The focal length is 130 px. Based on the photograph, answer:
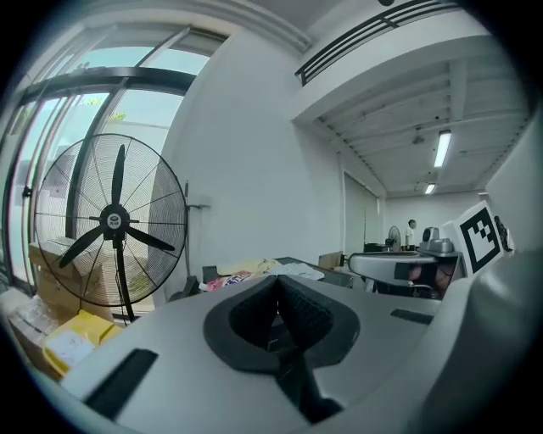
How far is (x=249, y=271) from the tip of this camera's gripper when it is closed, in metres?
0.456

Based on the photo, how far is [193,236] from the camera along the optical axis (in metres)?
0.781

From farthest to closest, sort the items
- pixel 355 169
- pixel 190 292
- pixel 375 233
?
pixel 375 233 > pixel 355 169 > pixel 190 292

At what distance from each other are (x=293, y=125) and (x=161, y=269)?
1.848 m

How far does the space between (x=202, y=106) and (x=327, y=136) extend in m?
1.727

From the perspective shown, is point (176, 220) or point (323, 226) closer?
point (176, 220)

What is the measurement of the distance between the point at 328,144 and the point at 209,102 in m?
1.809

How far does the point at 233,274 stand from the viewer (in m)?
0.509

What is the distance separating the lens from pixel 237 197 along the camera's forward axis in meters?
0.976

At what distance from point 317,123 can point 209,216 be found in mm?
1882

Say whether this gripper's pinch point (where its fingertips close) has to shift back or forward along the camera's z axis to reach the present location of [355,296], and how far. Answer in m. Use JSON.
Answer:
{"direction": "back", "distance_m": 0.048}

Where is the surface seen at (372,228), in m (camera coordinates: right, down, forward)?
(3.279, 0.436, 3.608)

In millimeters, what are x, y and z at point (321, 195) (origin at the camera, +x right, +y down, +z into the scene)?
(659, -268, 1642)

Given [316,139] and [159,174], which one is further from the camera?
[316,139]

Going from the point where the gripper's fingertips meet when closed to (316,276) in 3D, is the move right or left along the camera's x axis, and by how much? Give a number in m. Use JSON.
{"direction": "right", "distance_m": 0.184}

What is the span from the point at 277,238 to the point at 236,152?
33.06 inches

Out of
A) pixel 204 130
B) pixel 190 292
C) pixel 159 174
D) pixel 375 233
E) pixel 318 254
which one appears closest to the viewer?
pixel 159 174

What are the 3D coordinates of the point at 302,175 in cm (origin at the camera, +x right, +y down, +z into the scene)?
(34.2, -45.5, 141.9)

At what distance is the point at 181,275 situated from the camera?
0.693m

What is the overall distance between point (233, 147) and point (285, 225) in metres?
0.839

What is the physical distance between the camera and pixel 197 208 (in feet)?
2.640

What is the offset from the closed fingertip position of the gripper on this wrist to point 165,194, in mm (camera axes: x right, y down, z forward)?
(-601, -168, 470)

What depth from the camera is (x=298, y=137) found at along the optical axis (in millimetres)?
1407

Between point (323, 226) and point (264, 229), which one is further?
point (323, 226)

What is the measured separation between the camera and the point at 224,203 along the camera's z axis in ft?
3.005

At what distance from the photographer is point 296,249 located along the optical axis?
4.343ft

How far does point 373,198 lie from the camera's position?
3.903 m
